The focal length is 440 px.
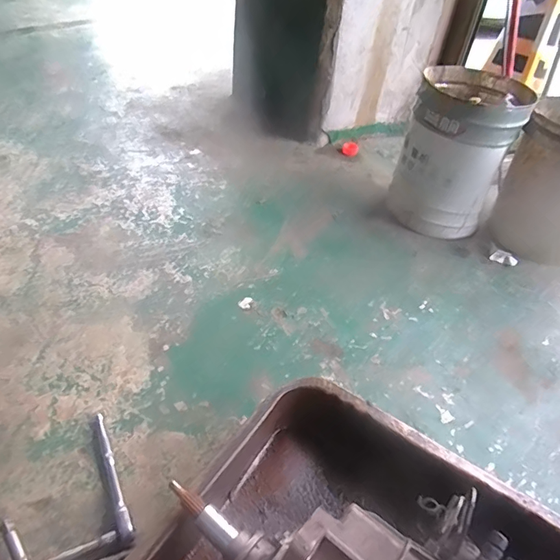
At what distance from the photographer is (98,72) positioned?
1.858m

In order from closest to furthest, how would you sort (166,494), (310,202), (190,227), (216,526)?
(216,526)
(166,494)
(190,227)
(310,202)

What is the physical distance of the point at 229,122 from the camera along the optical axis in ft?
5.013

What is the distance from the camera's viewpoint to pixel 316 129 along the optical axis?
1403 mm

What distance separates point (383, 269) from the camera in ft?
3.189

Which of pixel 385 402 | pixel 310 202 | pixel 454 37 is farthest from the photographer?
pixel 454 37

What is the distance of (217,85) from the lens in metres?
1.833

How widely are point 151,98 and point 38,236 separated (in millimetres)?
902

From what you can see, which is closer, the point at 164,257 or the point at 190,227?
the point at 164,257

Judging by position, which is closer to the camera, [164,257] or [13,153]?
[164,257]

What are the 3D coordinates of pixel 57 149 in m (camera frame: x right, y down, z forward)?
(-0.650, -0.382, 1.275)

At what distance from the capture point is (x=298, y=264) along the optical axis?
3.213 ft

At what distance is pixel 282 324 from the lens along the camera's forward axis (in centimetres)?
84.1

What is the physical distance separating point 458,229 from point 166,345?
2.459 feet

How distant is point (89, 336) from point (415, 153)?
2.682 ft

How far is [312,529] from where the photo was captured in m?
0.379

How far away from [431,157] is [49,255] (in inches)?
34.68

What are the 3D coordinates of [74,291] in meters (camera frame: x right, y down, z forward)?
(-0.404, 0.024, 0.858)

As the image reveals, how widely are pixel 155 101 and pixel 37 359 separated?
120.3 cm

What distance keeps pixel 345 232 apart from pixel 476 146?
34.1 centimetres

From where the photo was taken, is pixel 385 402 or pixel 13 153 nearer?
pixel 385 402

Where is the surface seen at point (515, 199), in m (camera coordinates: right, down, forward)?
(0.559, -0.191, 1.035)

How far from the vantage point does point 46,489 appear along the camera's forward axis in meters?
0.586
